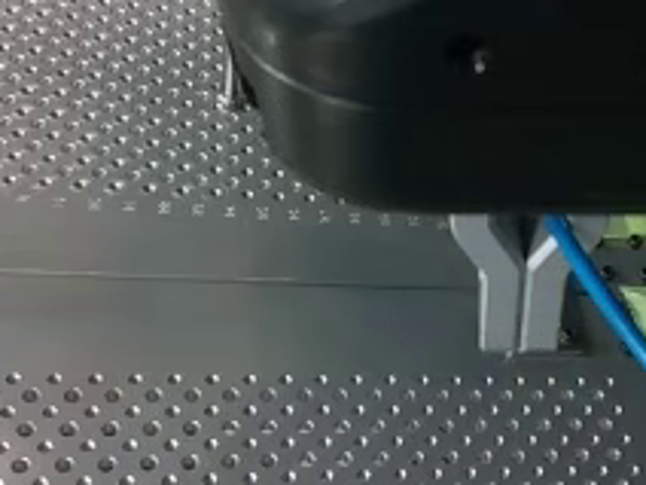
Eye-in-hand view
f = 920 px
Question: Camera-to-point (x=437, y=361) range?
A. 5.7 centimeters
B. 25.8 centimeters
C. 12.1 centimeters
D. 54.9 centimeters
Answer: D

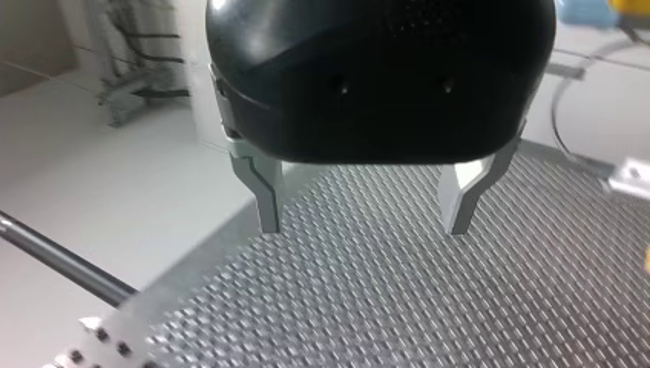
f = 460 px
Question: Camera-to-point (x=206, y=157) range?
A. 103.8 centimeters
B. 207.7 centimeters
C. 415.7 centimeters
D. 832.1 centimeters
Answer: B

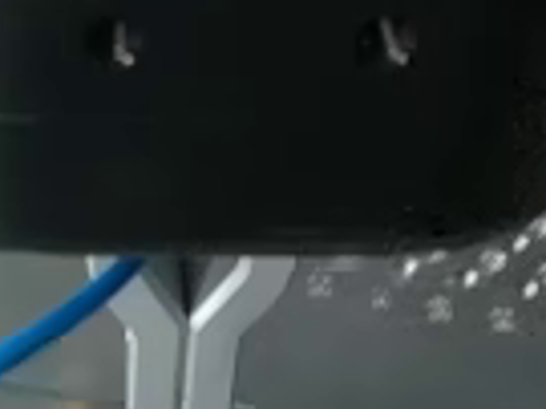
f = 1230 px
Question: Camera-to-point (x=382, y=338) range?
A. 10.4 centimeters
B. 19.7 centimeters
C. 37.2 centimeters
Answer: C

